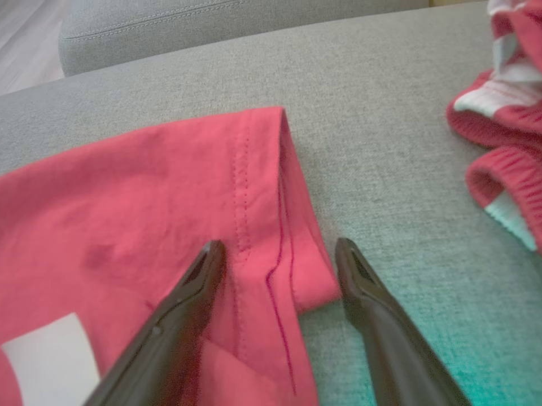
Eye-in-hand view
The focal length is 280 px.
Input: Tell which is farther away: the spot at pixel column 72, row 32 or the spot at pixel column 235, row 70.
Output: The spot at pixel column 72, row 32.
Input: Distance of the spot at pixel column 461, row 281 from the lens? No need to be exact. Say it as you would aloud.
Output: Eighty-six millimetres.
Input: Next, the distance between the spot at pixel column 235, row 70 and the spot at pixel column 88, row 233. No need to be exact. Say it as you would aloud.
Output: One hundred thirty-four millimetres.
